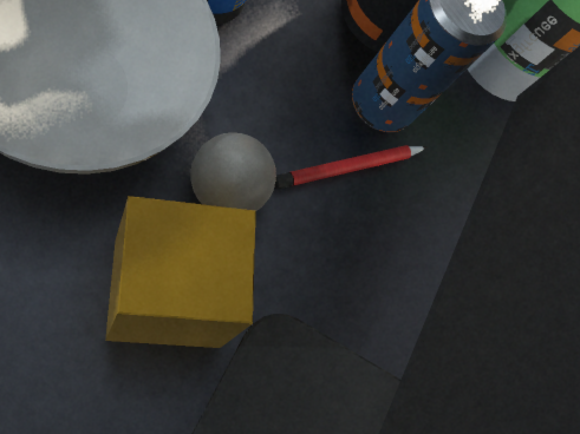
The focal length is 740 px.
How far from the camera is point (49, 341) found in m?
0.440

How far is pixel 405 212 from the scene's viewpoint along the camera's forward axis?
54.3 cm

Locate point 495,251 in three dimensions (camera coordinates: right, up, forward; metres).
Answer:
(0.109, -0.018, 0.394)

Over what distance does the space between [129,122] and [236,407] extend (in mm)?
200

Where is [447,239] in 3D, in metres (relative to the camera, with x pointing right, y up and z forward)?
(0.116, -0.017, 0.546)

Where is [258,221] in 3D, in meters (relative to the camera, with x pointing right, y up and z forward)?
(-0.022, -0.003, 0.505)

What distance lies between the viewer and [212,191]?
18.02 inches

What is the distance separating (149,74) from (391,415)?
276 mm

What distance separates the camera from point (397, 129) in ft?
1.812

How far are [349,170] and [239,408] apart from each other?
186mm

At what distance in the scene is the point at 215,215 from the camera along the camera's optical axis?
40.7 cm

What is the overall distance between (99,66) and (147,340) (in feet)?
0.630

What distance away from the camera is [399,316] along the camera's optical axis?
0.514 meters

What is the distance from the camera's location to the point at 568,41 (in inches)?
20.73

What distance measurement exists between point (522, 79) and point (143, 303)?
14.09 inches

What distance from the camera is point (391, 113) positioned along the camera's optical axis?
0.529m

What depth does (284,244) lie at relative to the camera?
1.659 feet
